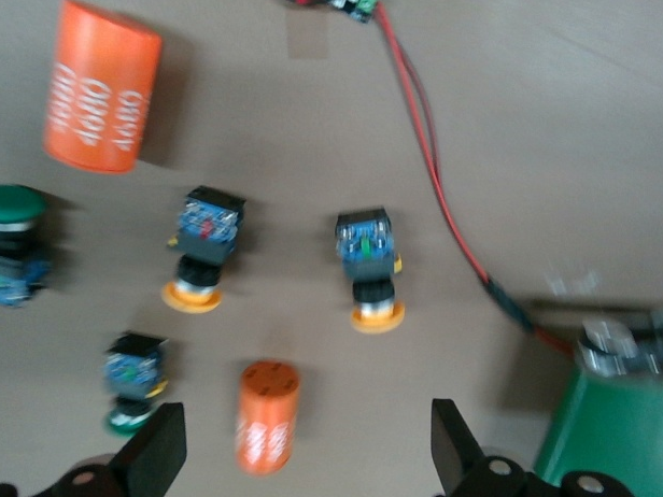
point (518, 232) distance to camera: 28.8cm
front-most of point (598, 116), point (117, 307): point (598, 116)
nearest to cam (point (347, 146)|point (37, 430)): point (347, 146)
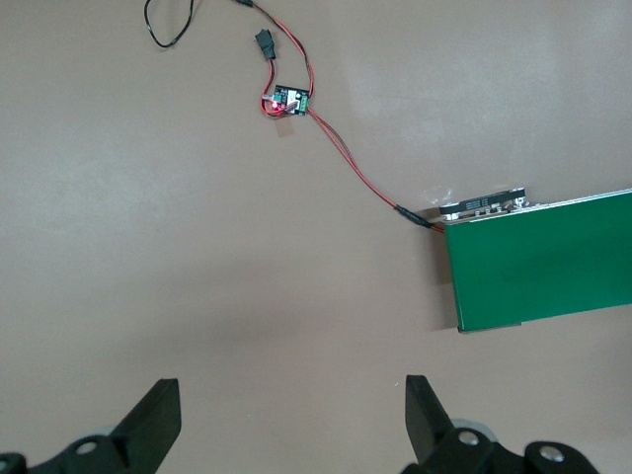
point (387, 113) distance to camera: 54.6cm
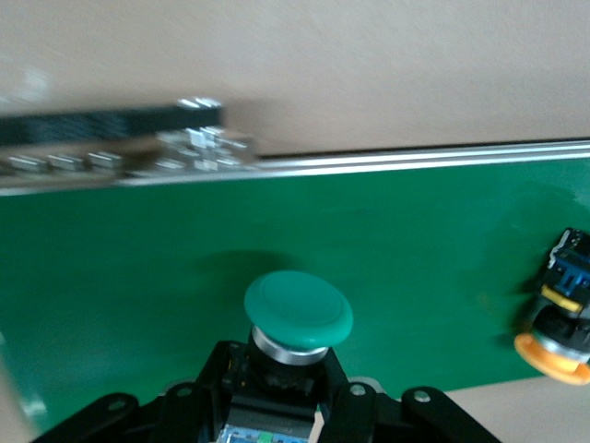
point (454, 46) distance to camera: 20.8cm
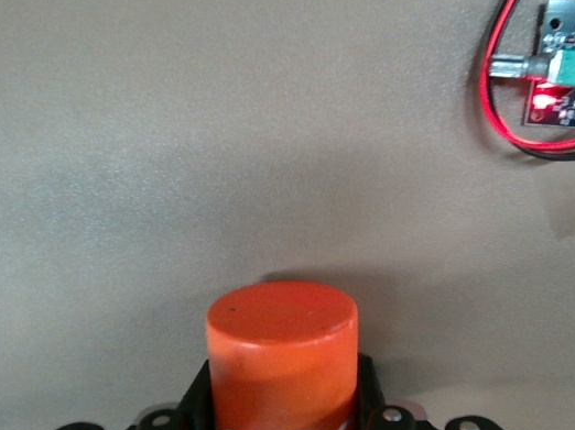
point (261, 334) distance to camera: 11.6cm
